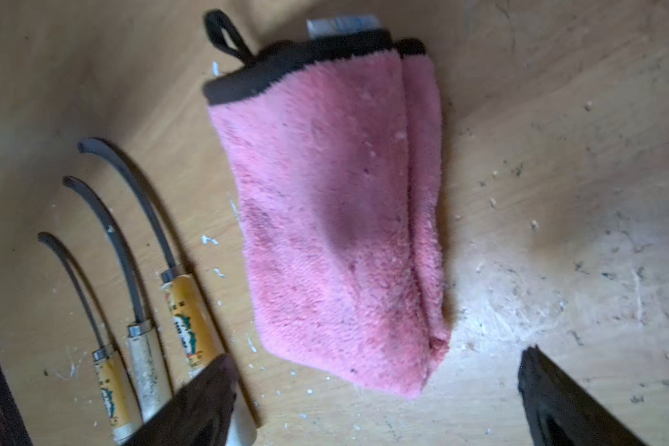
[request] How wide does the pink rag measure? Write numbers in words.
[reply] Four inches
